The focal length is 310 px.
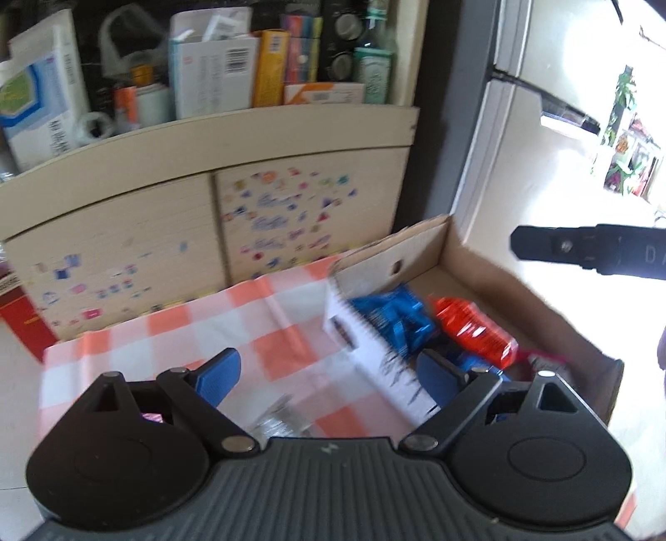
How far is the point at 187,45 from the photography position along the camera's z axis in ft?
0.62

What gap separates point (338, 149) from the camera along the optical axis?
0.35 metres

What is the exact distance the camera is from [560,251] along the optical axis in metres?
0.13

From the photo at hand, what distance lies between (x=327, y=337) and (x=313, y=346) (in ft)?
0.06

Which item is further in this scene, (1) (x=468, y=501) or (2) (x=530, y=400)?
(2) (x=530, y=400)

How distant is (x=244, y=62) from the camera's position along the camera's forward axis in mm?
229

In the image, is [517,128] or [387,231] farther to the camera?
[387,231]

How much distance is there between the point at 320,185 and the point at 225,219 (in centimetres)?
12.2

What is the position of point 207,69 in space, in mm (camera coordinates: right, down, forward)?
(-110, -189, 217)

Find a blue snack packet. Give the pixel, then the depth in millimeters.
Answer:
[396, 321], 276 millimeters

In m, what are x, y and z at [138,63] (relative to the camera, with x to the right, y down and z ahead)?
(-0.214, -0.241, 0.234)

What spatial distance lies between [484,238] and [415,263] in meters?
0.18

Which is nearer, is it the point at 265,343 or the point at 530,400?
the point at 530,400

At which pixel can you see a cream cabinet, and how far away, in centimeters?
(208, 137), 26.2 centimeters

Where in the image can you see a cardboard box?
(454, 254)

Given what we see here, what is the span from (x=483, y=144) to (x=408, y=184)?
177 millimetres

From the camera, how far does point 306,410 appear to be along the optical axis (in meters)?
0.26

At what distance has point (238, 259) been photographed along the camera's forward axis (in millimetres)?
375

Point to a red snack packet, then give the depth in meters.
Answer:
(475, 329), 0.262 meters

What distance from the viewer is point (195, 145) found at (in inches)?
10.23

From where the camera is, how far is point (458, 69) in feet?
1.14
